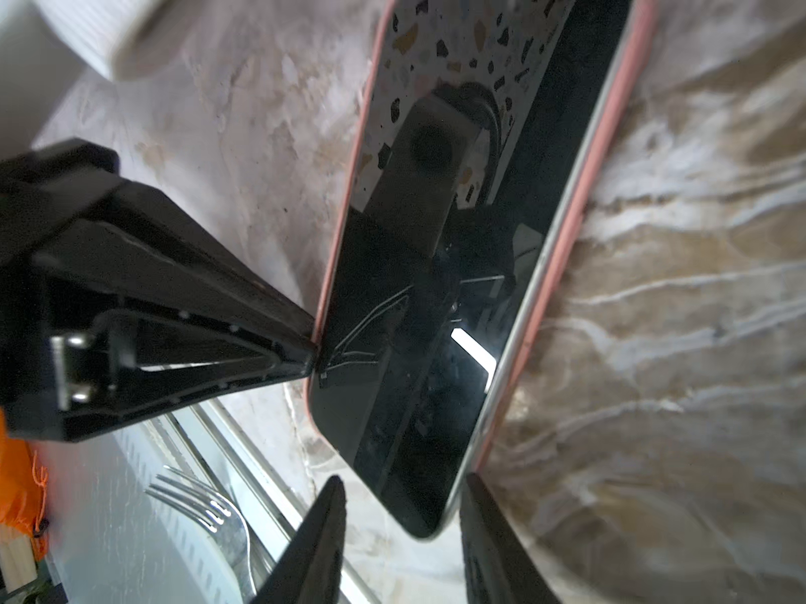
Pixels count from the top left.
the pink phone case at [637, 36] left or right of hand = right
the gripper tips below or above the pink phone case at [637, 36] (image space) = below
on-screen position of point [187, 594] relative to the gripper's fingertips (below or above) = below
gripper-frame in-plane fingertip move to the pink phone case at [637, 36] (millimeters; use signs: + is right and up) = (50, 102)
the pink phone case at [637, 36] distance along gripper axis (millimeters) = 24
